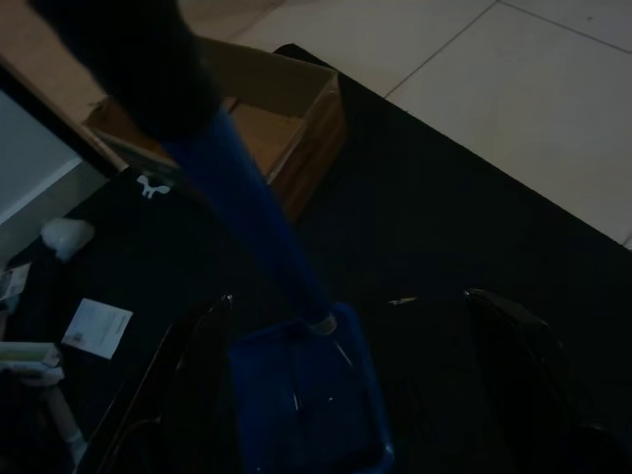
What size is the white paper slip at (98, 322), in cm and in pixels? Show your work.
Real span ≈ 8.9 cm
Edge pixels: (86, 350), (107, 305)
Apparent span = √((107 − 86)² + (350 − 305)²) = 50 px
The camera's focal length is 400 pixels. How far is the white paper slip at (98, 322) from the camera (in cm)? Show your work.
Distance = focal length × real span / apparent span = 400 × 8.9 / 50 = 71.2 cm
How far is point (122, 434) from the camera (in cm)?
6.5
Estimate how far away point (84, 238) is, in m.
0.818
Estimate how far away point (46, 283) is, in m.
0.814
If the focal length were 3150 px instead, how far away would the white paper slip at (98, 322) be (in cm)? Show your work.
Distance = focal length × real span / apparent span = 3150 × 8.9 / 50 = 560.7 cm
